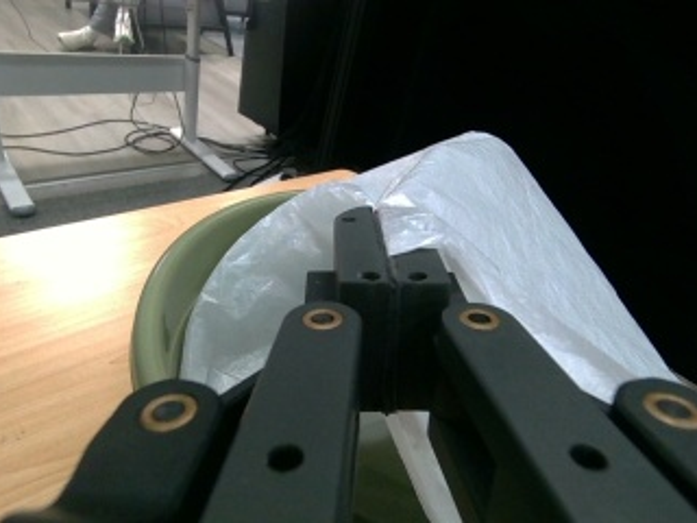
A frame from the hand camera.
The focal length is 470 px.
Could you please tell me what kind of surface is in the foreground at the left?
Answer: A light wooden tabletop
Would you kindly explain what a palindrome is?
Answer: A palindrome is a word or phrase that reads the same forwards and backwards, such as "level".
For this image, determine the depth of the spot at [9, 195]. Round it. Don't use digits.
Answer: Five feet
How far into the scene is the spot at [210, 42], counting from the camera? Round it. Don't use digits.
Answer: Twelve feet
Does the bin near [170, 286] sit beyond the 1 foot mark from the camera? (yes/no)
Answer: No
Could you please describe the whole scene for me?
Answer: A black gripper reaches over a green, rounded container on a light wooden surface, with a thin whitish plastic sheet or bag at its jaws. In the background there are pale desk legs, loose dark cables on the floor and part of someone's foot in a light-coloured shoe. A large dark area fills the right side of the view.
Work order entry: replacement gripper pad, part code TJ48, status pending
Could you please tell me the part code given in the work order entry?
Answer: TJ48
